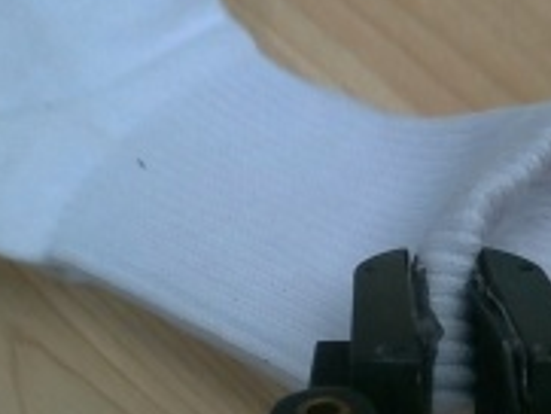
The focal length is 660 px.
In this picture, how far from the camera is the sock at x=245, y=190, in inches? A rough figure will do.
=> It's roughly 7 in from the lens.
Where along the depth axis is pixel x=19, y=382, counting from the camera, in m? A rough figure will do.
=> 0.16 m, roughly.
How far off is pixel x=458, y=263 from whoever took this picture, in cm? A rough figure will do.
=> Looks like 10 cm.
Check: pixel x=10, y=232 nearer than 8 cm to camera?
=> No.
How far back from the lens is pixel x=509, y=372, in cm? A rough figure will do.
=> Its depth is about 7 cm.
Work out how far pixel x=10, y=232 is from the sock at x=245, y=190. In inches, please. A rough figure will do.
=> My estimate is 2 in.
